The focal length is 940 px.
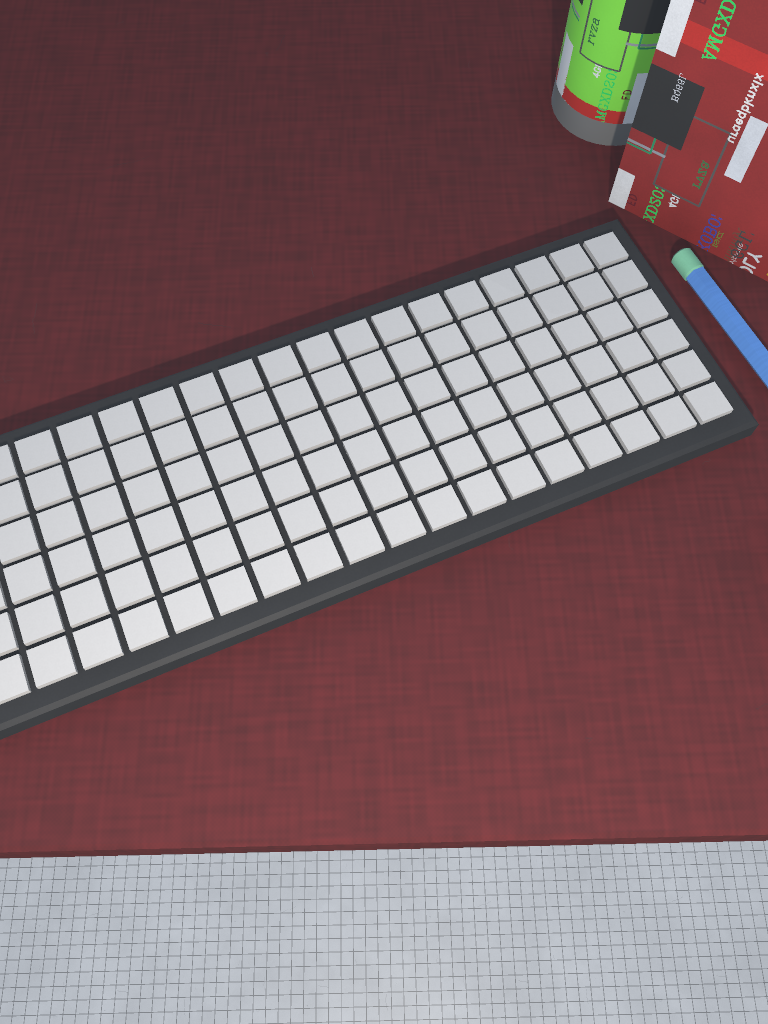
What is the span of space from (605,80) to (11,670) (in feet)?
1.30

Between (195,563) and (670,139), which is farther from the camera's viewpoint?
(670,139)

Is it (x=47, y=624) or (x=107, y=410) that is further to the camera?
(x=107, y=410)

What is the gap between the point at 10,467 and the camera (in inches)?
16.02

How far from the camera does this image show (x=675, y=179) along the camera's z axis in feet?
1.50

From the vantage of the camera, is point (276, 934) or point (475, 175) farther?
point (276, 934)

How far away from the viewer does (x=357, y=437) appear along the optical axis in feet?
1.36

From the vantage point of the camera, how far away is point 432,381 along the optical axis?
42.6cm

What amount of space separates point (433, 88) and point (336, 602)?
1.018ft

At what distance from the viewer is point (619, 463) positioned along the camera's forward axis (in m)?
0.41

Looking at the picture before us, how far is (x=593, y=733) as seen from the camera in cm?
37.7

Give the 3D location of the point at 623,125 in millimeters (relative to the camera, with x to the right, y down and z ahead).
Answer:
(127, -206, 498)

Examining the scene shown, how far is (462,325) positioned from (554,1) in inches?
10.02

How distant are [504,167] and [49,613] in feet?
1.07

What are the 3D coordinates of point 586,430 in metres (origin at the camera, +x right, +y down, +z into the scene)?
(0.091, -0.037, 0.420)

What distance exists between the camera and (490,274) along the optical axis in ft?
1.50

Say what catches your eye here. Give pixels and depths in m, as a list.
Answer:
- keyboard (338, 463): 0.409 m

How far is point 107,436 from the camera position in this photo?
1.357 feet
